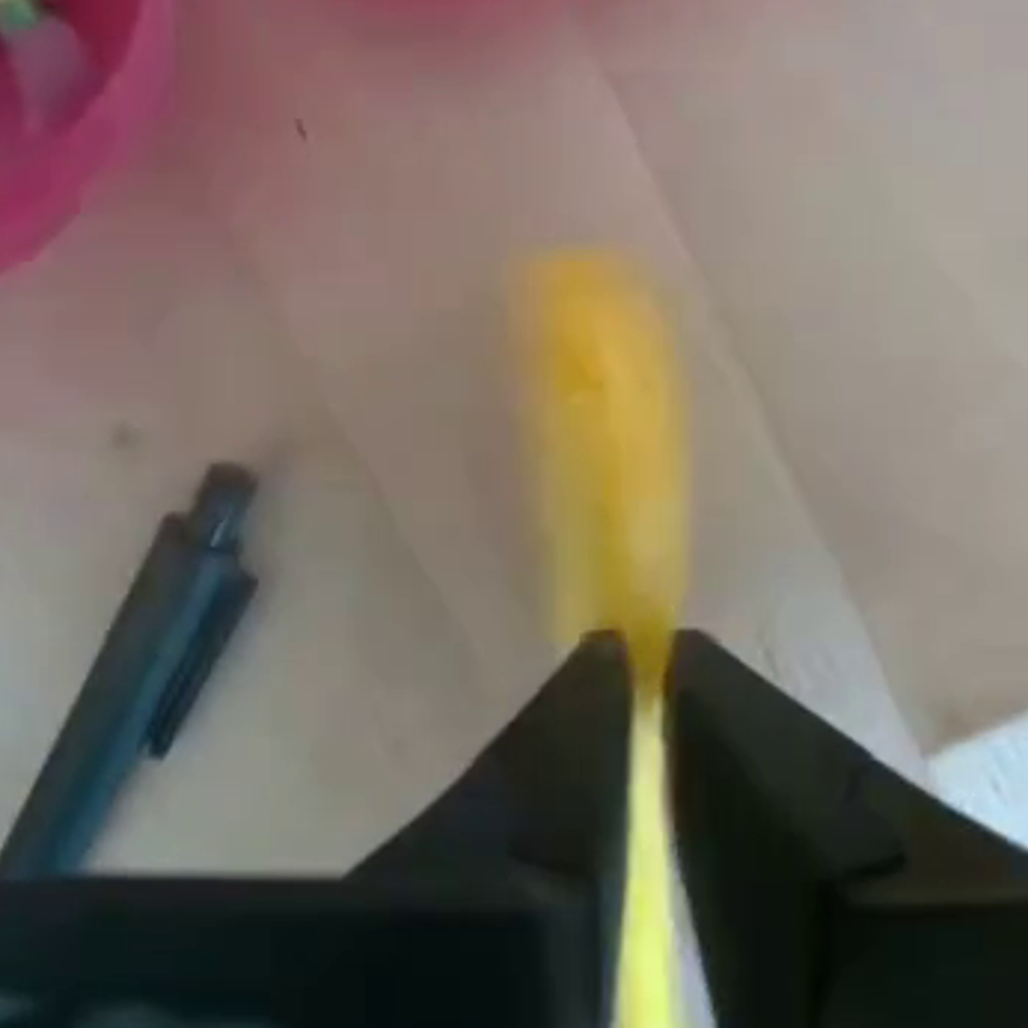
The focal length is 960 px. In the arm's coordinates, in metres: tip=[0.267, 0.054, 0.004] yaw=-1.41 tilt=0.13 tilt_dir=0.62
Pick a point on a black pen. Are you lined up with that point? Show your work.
Black pen: at (144, 690)
Where the gripper would land: (643, 628)
Error right in the picture: about -0.064 m
Error up in the picture: about -0.008 m
Picture right, in the arm's axes = (cos(yaw), sin(yaw)) = (cos(-1.41), sin(-1.41)) = (0.160, -0.987)
Picture up, in the arm's axes = (-sin(yaw), cos(yaw)) = (0.987, 0.160)
Move = error right * picture right + error up * picture up = -0.064 * (0.160, -0.987) + (-0.008) * (0.987, 0.160) = (-0.018, 0.062) m
Target = tip + move = (0.267, 0.054) + (-0.018, 0.062) = (0.249, 0.116) m
Distance to move = sqrt((-0.018)^2 + 0.062^2) = 0.065 m
Lined up (within 0.02 m)? 0.065 >= 0.02, so no
